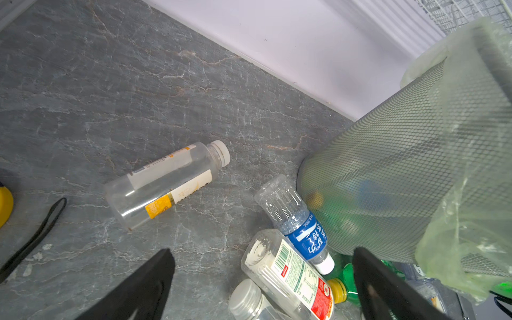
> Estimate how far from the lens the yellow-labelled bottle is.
The depth is 213 mm.
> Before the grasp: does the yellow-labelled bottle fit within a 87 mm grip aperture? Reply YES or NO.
YES
